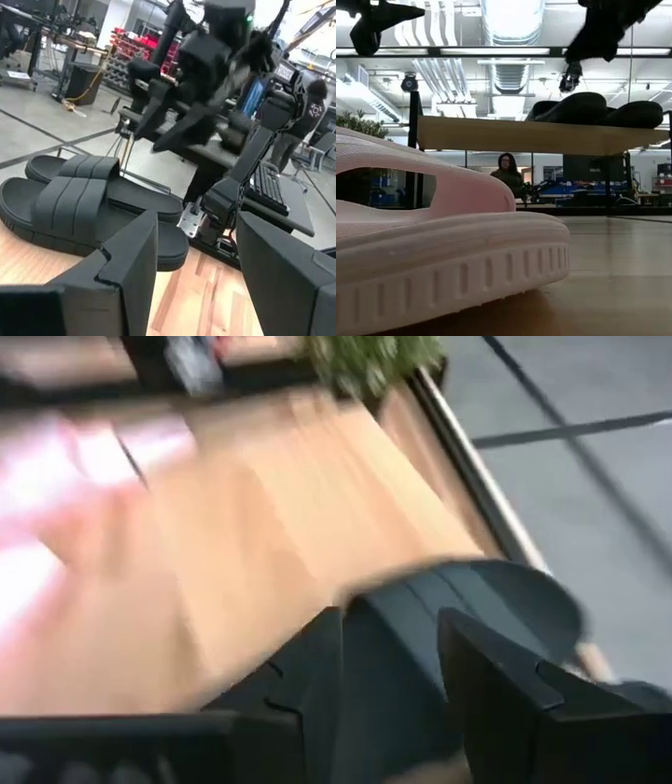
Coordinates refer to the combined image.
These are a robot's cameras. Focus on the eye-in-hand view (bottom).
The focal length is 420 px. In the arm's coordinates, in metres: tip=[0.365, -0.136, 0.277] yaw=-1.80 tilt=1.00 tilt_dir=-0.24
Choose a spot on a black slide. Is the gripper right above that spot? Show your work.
Black slide: pixel (490, 601)
Where the gripper would land: (381, 725)
Error right in the image ≈ 0.057 m
Error up in the image ≈ 0.058 m
Image right, in the arm's axes = (cos(yaw), sin(yaw)) = (cos(-1.80), sin(-1.80)) = (-0.227, -0.974)
Image up, in the arm's axes = (-sin(yaw), cos(yaw)) = (0.974, -0.227)
Move = error right · image right + error up · image up = 0.057 · (-0.227, -0.974) + 0.058 · (0.974, -0.227) = (0.044, -0.069) m
Target = tip + move = (0.365, -0.136) + (0.044, -0.069) = (0.409, -0.205) m
Distance to move = √(0.044² + (-0.069)²) = 0.082 m
Lined up (within 0.02 m)? 0.082 ≥ 0.02, so no
